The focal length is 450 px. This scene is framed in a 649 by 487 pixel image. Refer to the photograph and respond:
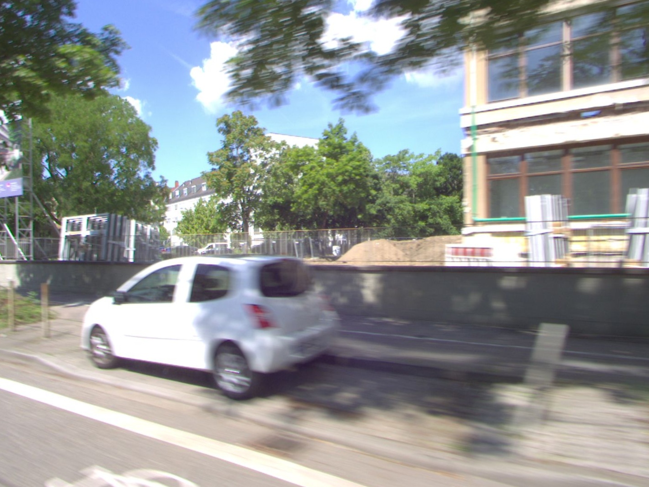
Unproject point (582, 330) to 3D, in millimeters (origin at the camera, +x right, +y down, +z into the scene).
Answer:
(4029, 1308, 7207)

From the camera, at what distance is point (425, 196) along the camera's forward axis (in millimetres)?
67636

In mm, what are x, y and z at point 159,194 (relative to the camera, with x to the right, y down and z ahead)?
(-13825, -3936, 36748)

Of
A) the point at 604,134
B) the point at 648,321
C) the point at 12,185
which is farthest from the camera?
the point at 12,185

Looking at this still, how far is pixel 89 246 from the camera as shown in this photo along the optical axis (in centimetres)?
1561

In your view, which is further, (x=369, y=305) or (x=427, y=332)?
(x=369, y=305)

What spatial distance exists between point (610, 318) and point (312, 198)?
3175cm

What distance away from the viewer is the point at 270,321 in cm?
470

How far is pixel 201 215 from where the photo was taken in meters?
71.1

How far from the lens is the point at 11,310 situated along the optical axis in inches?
310

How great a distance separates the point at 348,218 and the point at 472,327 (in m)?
45.6

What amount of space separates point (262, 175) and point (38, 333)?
35588 mm

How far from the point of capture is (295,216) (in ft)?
166

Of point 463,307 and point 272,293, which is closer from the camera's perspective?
point 272,293

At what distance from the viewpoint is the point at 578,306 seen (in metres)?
7.22

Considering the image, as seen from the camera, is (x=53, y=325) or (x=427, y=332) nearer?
(x=427, y=332)

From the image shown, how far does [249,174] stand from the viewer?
41848mm

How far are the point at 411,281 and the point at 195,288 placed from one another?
4.73 meters

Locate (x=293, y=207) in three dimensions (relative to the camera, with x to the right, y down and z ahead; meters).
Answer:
(-2.99, -3.28, 41.95)

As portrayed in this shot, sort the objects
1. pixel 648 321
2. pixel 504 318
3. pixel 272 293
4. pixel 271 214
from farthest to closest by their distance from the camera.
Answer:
pixel 271 214 → pixel 504 318 → pixel 648 321 → pixel 272 293

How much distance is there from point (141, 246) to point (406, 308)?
1328 centimetres

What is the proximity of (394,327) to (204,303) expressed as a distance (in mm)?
3943

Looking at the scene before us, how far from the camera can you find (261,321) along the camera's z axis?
4.55 meters
